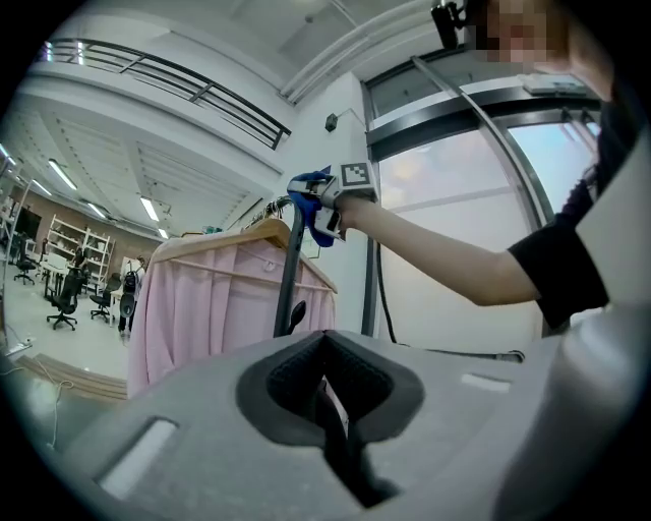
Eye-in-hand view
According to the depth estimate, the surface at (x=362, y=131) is 113.7 cm from the camera.
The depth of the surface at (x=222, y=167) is 122.4 cm.
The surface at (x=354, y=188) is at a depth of 25.8 cm.
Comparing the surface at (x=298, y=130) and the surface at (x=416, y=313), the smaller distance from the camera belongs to the surface at (x=416, y=313).
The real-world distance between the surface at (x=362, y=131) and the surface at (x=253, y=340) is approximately 165.3 cm.
